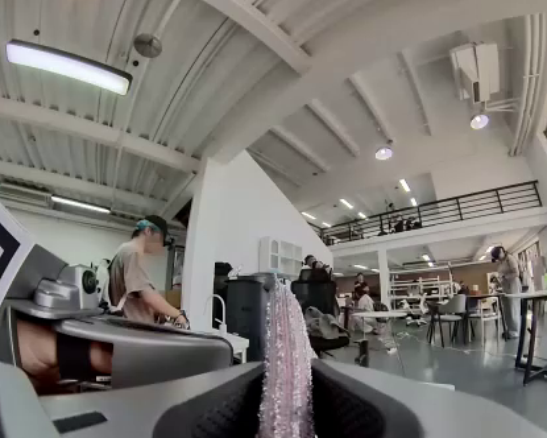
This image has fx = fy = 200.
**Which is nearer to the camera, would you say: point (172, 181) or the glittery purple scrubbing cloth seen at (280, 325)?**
The glittery purple scrubbing cloth seen at (280, 325).

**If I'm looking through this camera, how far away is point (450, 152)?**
485.7cm.

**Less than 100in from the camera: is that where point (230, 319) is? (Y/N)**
Y.

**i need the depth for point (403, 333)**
289.8cm.

